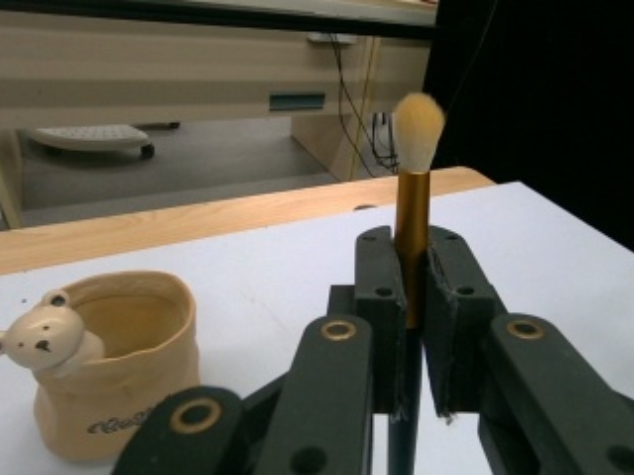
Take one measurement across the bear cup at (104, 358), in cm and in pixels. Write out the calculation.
Physical span ≈ 9.7 cm
Edge pixels: (35, 404), (195, 301)
Span in the image = √((195 − 35)² + (404 − 301)²) = 190 px
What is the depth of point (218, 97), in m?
1.361
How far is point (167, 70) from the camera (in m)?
1.236
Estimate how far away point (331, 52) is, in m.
1.467
